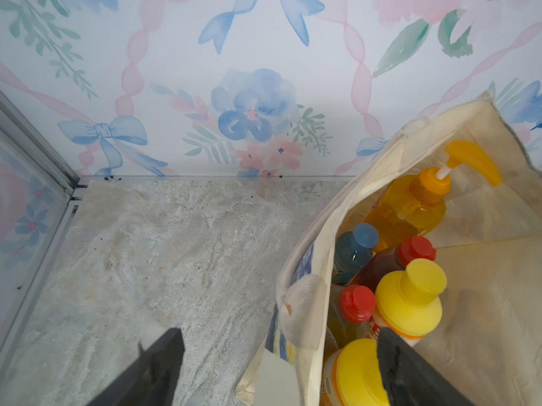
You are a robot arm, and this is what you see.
Q1. Which is closer: pixel (231, 61), pixel (327, 189)?
A1. pixel (231, 61)

Q2. Judge whether pixel (50, 130) lies more than 10 inches away from the camera. Reply YES or NO.
A2. YES

Q3. Which one is closer to the lens, pixel (144, 264) or pixel (439, 178), in this image?
A3. pixel (439, 178)

Q4. Which object has the greater depth, pixel (497, 11) or pixel (501, 389)?
A4. pixel (497, 11)

Q5. What is the direct line distance between pixel (439, 178) and pixel (144, 264) in inches? Leave out the unit.
A5. 17.7

Q6. Between pixel (327, 189) and pixel (501, 389), how far is it in inches? Leave out the unit.
A6. 14.6

